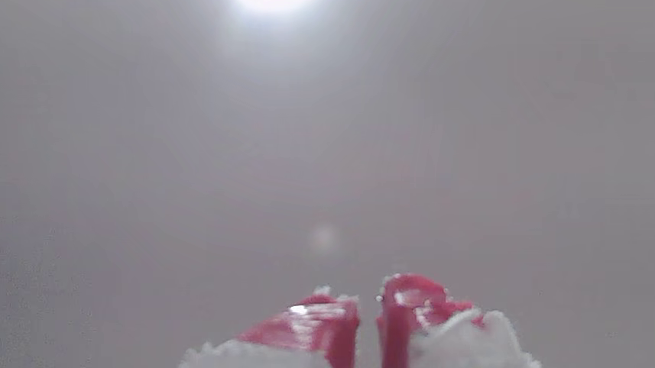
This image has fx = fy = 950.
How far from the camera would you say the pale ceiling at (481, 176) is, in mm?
533 mm.
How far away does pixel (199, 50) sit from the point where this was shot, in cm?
53.2 cm.
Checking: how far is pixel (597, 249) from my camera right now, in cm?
53.2 cm.
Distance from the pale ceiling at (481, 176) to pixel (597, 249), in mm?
82 mm.
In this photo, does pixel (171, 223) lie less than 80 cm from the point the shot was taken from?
Yes.
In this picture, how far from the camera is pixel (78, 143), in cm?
51.7 cm.
